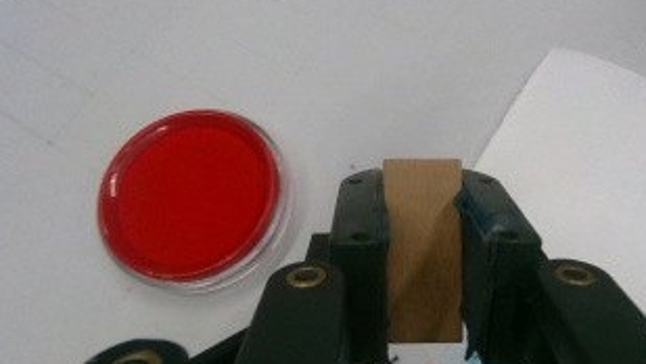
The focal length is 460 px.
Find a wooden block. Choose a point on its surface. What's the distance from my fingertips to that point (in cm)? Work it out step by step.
Where the fingertips would meet: at (413, 219), depth: about 10.8 cm
Wooden block: at (421, 180), depth: about 10.2 cm
Ahead = object depth - fingertip depth = 10.2 - 10.8 = -0.6 cm
Right of the fingertips: about 0.2 cm
Down from the fingertips: about -0.8 cm
Straight-line distance = sqrt(ahead^2 + right^2 + down^2) = sqrt((-0.6)^2 + 0.2^2 + (-0.8)^2) = 1.0 cm
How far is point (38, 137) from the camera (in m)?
0.216
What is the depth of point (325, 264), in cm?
8.1
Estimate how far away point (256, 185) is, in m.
0.187
